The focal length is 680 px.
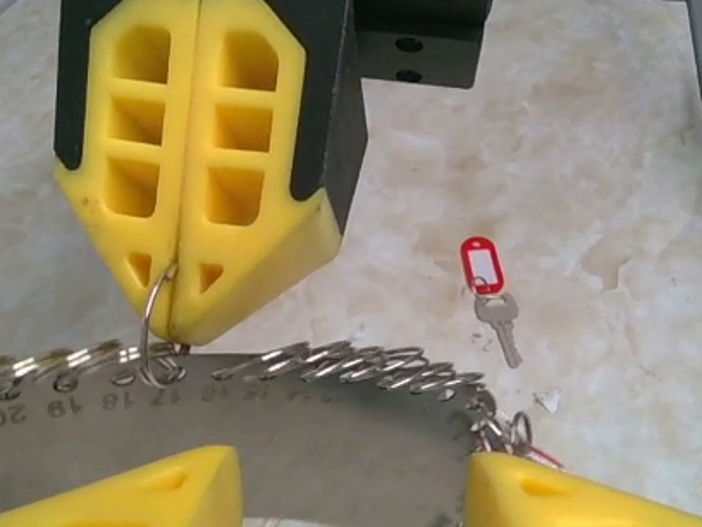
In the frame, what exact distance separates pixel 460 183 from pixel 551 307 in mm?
124

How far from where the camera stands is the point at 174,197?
0.396ft

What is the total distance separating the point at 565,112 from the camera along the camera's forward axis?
1.766ft

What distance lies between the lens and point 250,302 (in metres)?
0.131

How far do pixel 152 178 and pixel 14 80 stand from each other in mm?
601

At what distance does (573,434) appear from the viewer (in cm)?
35.9

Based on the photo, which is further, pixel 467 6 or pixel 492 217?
pixel 492 217

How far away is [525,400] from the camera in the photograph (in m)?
0.375

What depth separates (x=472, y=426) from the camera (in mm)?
160

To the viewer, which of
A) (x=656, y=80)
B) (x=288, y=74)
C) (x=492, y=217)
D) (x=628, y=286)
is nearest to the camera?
(x=288, y=74)

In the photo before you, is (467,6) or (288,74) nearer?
(288,74)

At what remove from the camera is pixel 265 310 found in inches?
16.88

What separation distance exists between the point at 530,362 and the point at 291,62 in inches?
12.22

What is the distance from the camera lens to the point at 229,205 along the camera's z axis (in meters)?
0.127

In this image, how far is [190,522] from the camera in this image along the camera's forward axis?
0.072 meters

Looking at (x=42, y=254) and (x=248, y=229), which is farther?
(x=42, y=254)

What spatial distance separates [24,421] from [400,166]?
0.410 m

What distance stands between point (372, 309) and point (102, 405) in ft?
0.988

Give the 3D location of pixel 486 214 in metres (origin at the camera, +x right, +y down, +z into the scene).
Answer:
(0.094, -0.034, 0.469)

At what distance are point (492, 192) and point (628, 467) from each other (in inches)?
8.30

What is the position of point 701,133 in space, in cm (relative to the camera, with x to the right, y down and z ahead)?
(26.6, -9.9, 50.9)

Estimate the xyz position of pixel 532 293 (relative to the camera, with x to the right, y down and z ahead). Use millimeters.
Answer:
(113, 18, 421)

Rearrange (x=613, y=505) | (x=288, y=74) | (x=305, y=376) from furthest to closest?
(x=305, y=376)
(x=288, y=74)
(x=613, y=505)
